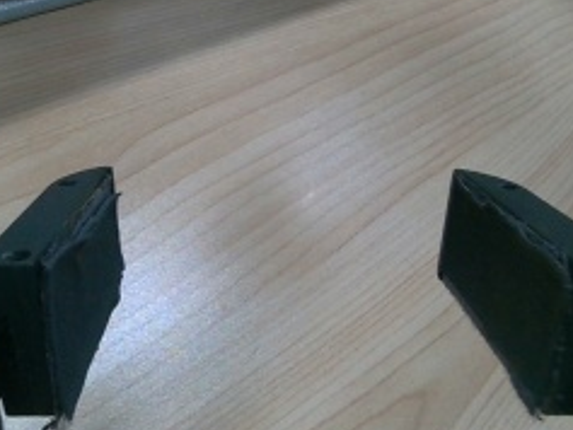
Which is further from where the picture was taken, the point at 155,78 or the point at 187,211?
the point at 155,78

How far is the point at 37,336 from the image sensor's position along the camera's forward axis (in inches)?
2.82

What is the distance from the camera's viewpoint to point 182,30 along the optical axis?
0.735 feet

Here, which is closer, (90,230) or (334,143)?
(90,230)

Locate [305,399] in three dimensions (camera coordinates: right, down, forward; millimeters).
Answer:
(6, 56, 159)

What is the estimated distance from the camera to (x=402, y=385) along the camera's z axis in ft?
0.565

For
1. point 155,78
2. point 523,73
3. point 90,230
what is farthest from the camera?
point 523,73

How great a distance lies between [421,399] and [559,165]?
0.147 m

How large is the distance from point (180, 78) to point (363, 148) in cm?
8.1

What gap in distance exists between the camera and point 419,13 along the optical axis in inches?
11.35

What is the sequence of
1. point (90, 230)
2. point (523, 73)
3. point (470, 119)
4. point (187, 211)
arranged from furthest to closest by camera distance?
point (523, 73) > point (470, 119) > point (187, 211) > point (90, 230)

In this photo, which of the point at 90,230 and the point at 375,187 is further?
the point at 375,187

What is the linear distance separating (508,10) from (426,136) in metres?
0.137

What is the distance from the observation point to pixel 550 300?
0.268ft

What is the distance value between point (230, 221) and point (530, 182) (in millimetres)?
144

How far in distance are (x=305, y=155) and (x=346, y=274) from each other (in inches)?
2.03

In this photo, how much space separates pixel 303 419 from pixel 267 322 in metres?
0.031

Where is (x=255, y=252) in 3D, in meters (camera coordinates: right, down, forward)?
(-0.011, 0.013, 0.180)

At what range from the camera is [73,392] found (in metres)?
0.081

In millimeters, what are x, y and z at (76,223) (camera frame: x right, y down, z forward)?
(-34, 1, 83)

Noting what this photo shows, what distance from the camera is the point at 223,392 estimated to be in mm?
153

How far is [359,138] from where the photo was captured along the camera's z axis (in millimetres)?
224

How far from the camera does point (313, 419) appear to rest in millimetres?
157
